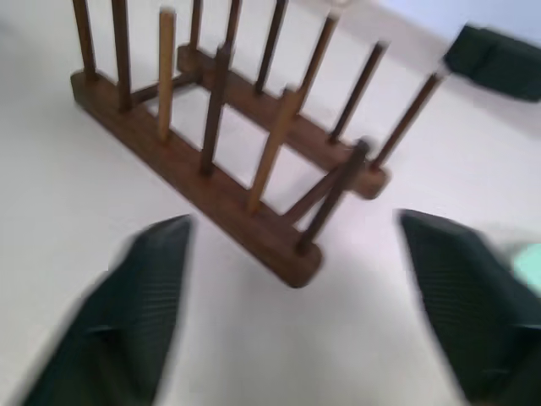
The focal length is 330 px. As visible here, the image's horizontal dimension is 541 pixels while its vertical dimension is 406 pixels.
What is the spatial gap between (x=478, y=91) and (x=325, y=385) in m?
0.464

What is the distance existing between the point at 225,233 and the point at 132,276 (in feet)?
0.452

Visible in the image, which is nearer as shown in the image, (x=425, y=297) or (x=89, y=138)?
(x=425, y=297)

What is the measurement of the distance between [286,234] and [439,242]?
0.373ft

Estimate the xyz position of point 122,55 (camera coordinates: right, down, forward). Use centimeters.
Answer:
(-8.6, -8.8, 19.6)

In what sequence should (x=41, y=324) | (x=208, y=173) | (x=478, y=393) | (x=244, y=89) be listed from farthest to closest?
(x=244, y=89) > (x=208, y=173) > (x=41, y=324) > (x=478, y=393)

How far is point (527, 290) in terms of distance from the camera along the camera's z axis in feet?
0.207

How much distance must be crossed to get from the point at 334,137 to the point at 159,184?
0.134 meters

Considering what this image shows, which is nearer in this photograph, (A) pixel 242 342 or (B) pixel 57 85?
(A) pixel 242 342

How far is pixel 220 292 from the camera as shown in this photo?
17.9 centimetres

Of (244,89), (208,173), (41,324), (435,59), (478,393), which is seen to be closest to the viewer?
(478,393)

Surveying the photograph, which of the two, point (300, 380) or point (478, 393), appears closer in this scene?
point (478, 393)

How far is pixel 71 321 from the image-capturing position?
2.37 inches

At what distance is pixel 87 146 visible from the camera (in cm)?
22.2

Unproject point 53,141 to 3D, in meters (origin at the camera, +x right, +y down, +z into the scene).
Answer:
(-0.141, -0.041, 0.218)

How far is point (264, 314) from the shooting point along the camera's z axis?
176 millimetres

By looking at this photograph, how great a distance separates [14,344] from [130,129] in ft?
0.443

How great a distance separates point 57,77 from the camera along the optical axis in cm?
25.9

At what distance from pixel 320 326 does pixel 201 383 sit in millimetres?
67

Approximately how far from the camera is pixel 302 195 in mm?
240

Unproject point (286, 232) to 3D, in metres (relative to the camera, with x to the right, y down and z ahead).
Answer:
(0.011, 0.016, 0.192)

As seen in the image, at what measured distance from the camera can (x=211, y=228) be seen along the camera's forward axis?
0.205 m

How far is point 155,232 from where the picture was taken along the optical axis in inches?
3.23
